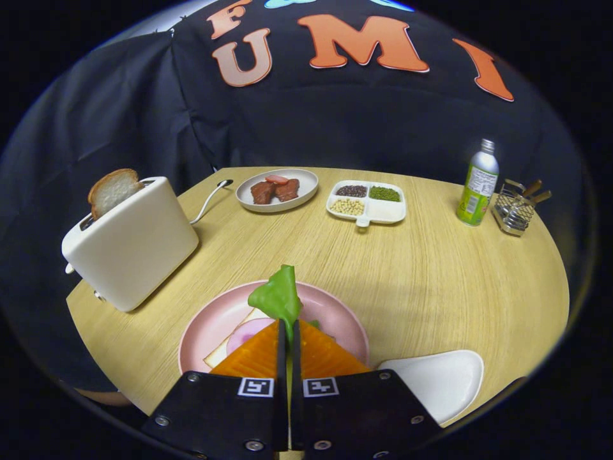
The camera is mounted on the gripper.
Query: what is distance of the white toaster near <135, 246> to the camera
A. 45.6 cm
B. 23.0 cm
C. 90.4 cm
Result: B
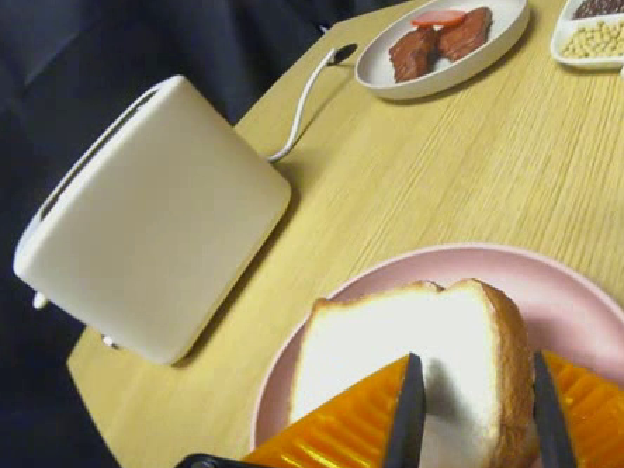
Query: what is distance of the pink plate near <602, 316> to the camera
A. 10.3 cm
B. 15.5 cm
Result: B
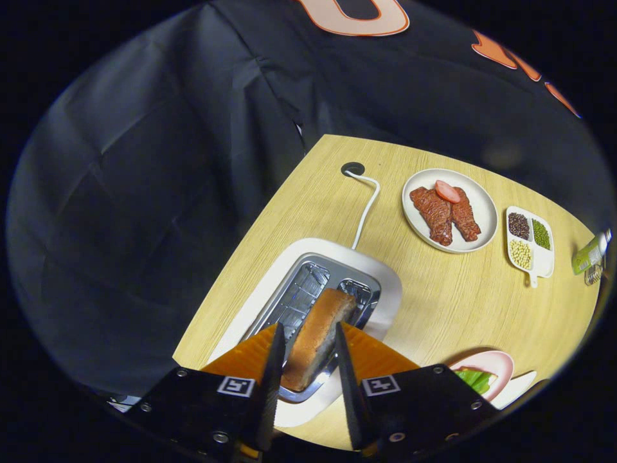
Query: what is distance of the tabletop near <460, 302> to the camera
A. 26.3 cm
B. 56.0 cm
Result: A
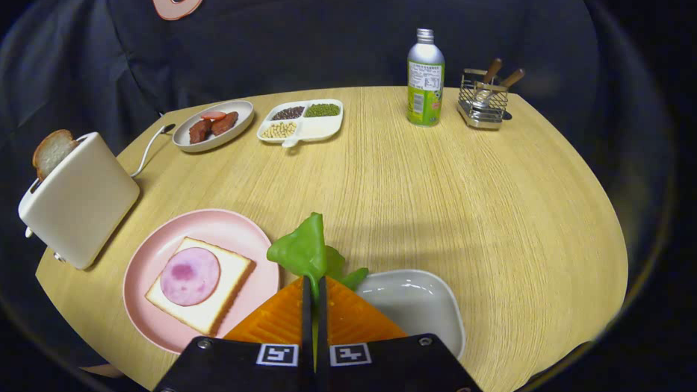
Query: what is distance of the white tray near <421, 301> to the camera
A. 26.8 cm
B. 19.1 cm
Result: B
